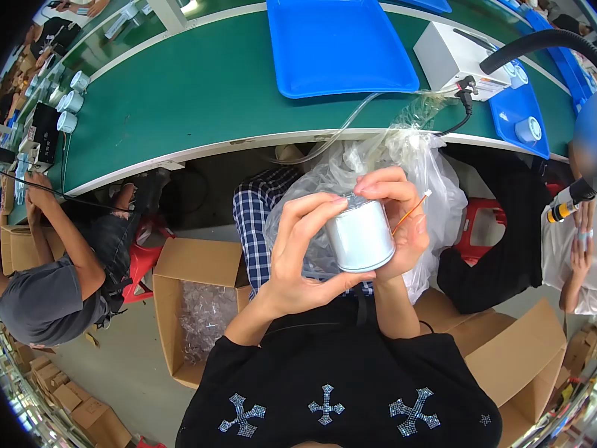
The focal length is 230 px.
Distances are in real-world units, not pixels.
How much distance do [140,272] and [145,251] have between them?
0.084 m

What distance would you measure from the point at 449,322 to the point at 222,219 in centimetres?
112.3

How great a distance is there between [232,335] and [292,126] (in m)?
0.352

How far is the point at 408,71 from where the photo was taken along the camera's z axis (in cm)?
32.0

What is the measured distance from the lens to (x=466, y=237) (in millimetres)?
931

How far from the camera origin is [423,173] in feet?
1.276

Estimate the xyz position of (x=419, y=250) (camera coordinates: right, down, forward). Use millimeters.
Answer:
(95, 21, 162)

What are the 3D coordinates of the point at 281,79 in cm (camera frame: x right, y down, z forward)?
(-3.2, -24.0, 32.9)

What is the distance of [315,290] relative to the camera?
205 millimetres

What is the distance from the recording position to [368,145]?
39.0 cm

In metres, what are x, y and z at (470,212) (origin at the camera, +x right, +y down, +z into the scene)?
(0.890, -0.063, 0.949)

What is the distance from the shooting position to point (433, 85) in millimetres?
331

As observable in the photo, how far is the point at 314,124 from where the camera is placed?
1.149 feet

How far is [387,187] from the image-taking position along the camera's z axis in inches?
6.64

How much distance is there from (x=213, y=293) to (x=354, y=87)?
0.971 meters

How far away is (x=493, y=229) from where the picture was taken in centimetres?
103.2

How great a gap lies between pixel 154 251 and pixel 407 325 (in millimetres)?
883

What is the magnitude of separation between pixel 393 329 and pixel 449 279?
0.666 metres
